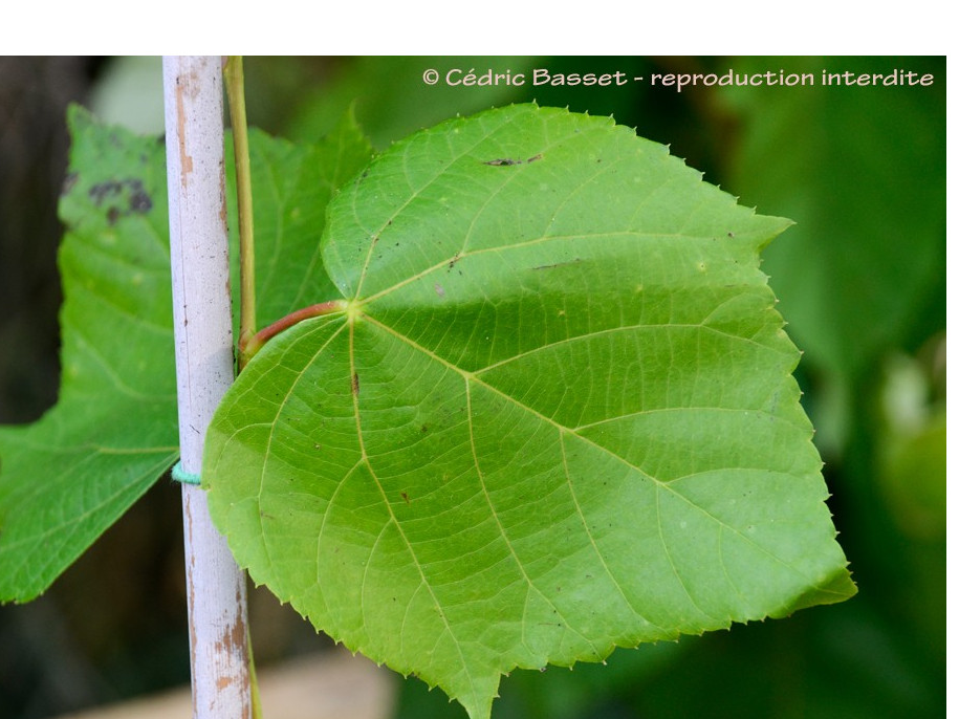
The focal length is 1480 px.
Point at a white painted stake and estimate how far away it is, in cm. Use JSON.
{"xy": [205, 389], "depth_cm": 34.5}
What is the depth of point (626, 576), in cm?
33.5
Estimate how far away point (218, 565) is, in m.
0.353
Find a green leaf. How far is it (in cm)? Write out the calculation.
Pixel: (529, 411)
Endpoints: (213, 513), (782, 336)
Apparent size = √((782 - 213)² + (513 - 336)²) = 596 px
Actual size ≈ 13.6 cm
Distance = focal length · actual size / apparent size = 1480 · 13.6 / 596 = 33.8 cm
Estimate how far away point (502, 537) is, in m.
0.343
